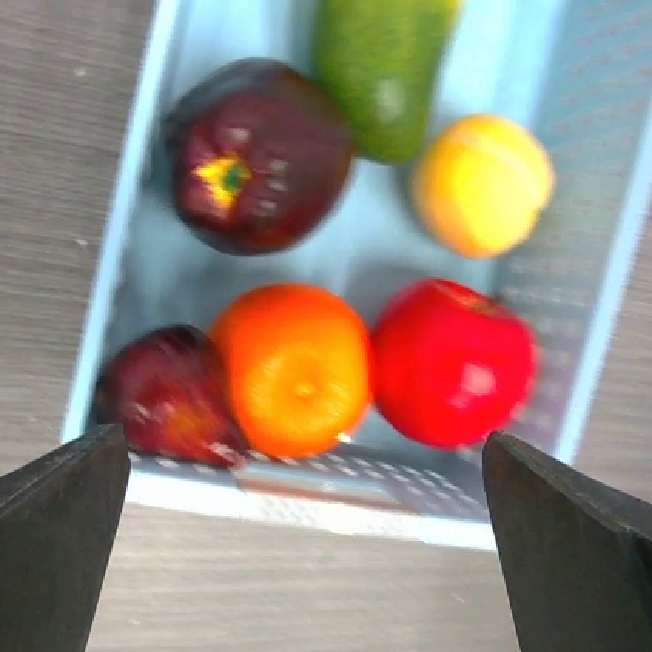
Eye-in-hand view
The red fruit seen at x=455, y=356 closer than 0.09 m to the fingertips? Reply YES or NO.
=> NO.
